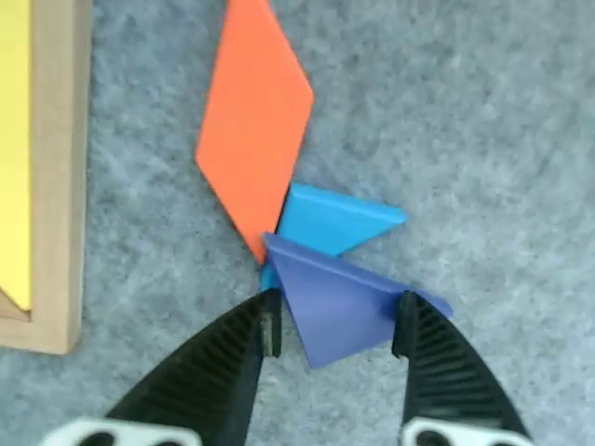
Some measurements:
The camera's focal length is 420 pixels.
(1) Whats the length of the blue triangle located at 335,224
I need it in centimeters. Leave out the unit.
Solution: 2.7
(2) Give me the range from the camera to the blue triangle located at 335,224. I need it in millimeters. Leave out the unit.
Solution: 115
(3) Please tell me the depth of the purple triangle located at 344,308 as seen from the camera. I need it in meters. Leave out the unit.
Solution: 0.120
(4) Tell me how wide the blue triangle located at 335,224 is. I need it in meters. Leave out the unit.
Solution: 0.017
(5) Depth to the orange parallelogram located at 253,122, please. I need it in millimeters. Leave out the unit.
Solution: 105
